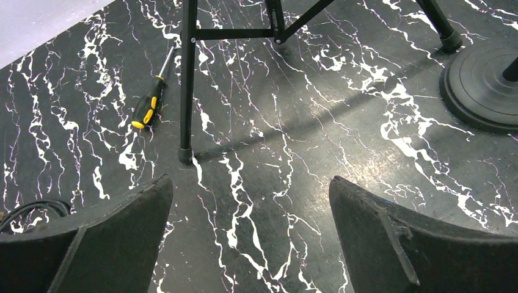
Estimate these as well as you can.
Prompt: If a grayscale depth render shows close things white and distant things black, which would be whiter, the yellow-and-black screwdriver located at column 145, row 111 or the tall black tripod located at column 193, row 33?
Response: The tall black tripod.

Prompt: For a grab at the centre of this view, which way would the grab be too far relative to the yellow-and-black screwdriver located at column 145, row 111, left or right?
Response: Right.

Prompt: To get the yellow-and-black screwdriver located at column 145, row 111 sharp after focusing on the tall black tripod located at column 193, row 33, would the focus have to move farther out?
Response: Yes.

